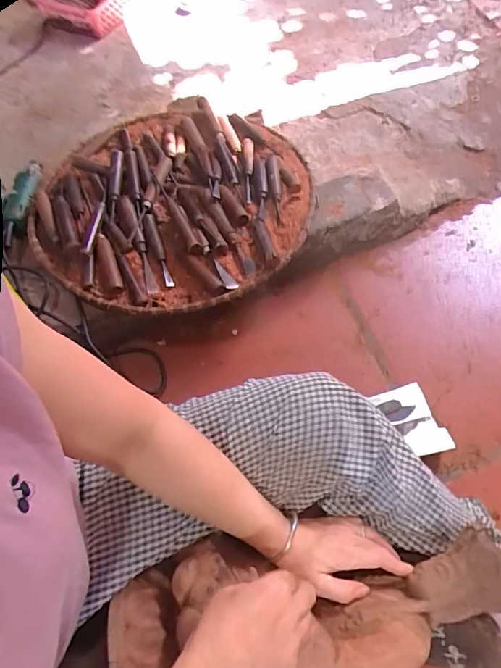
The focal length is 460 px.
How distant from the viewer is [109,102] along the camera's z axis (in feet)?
3.493

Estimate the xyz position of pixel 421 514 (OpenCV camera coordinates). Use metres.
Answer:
(0.199, 0.209, 0.530)

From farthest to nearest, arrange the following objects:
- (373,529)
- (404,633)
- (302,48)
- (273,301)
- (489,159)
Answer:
(302,48) → (489,159) → (273,301) → (373,529) → (404,633)

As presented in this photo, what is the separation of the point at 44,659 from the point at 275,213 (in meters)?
0.691

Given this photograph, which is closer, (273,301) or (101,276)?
(101,276)

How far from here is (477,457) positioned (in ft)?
2.355

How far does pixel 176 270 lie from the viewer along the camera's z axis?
0.757 m

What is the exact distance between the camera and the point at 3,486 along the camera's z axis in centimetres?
25.5

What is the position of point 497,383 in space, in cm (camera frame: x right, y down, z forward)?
(41.9, 8.4, 77.3)

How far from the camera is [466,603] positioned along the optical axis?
18.24 inches

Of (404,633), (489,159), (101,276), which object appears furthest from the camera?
(489,159)

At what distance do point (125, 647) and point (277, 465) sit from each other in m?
0.225

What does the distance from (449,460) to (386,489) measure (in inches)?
9.72

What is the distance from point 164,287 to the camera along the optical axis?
2.464 feet

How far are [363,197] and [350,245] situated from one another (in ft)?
0.296

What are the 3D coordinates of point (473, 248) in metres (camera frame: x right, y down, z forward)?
(0.445, -0.169, 0.908)

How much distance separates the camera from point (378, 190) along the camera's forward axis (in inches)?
33.79

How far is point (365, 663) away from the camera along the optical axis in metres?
0.429

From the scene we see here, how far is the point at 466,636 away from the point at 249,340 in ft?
1.666

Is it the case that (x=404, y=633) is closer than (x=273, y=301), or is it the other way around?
(x=404, y=633)

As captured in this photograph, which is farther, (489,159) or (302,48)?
(302,48)

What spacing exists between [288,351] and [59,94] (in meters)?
0.851

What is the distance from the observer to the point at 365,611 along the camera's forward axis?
471 millimetres
